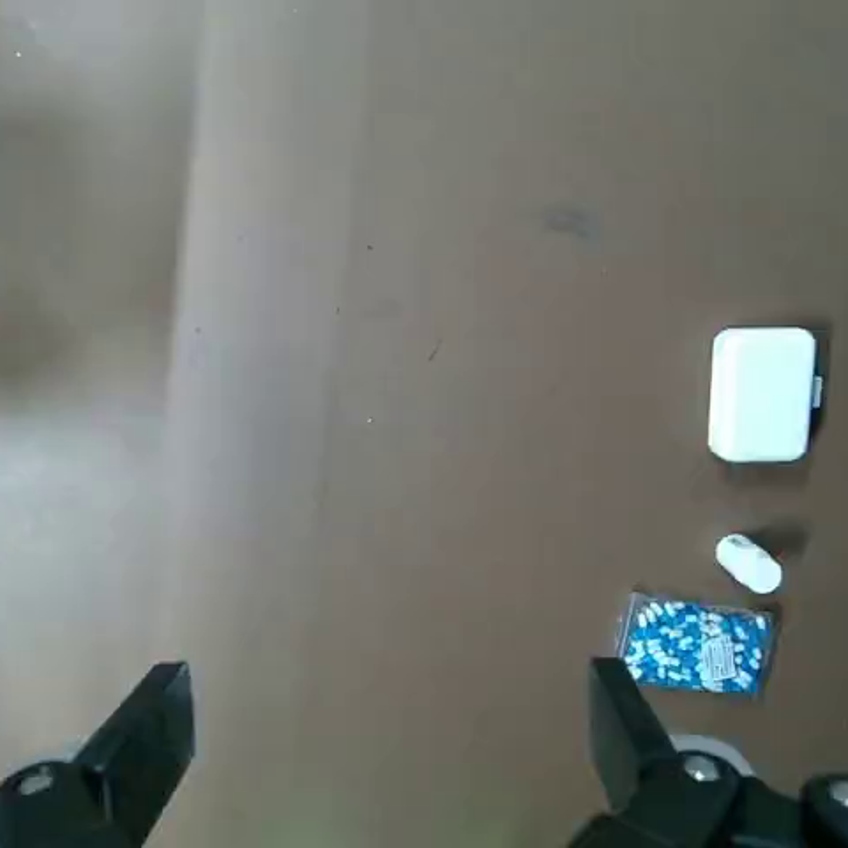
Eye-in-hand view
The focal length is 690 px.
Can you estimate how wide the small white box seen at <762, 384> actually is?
8.3 cm
